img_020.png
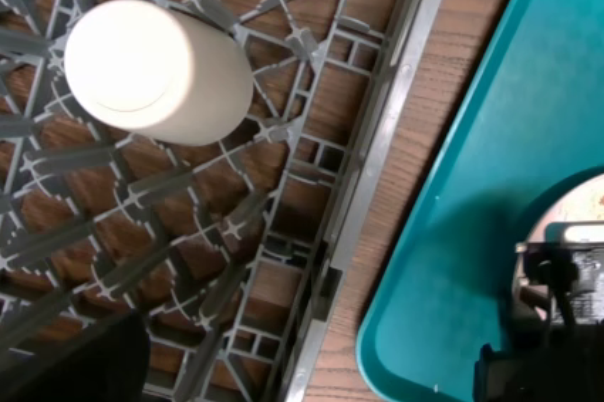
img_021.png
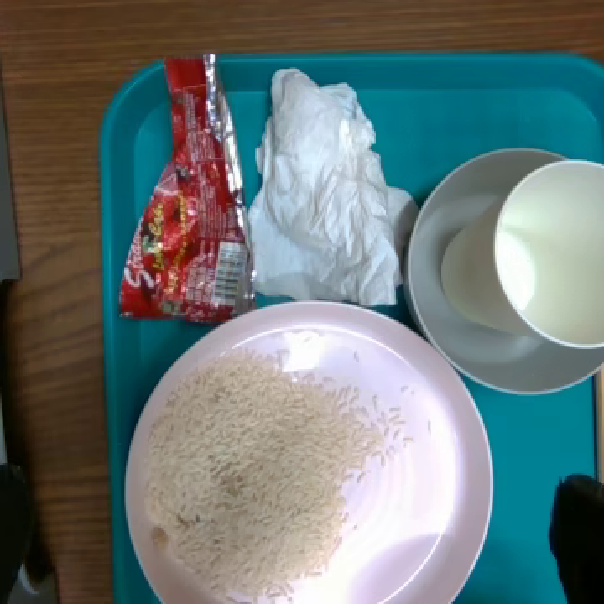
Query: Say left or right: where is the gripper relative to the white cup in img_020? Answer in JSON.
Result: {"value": "right"}
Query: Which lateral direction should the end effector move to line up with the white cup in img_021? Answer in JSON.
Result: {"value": "right"}
